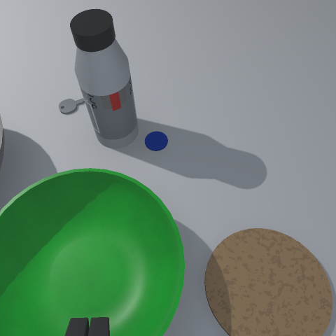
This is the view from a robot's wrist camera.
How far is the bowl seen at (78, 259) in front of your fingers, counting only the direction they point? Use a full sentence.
Depth-wise, along the approach, the bowl seen at (78, 259) lies in front of the fingers by 11.9 cm.
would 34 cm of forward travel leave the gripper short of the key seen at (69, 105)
no
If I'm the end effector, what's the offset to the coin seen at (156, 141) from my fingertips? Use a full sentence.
The displacement from the fingertips to the coin seen at (156, 141) in the end-effector frame is 4.0 cm right, 3.6 cm up and 20.2 cm forward.
